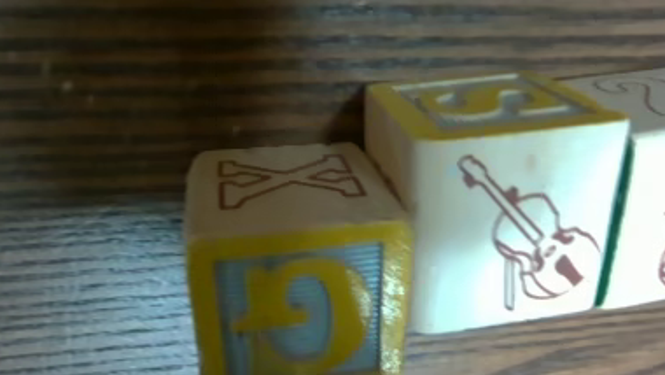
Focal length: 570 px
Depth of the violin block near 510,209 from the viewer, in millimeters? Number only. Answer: 77
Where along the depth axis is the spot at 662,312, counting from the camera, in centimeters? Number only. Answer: 13
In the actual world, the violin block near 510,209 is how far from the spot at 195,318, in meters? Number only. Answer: 0.04
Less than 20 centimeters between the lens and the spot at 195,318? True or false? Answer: True.
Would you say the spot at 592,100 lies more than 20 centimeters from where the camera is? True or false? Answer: False.
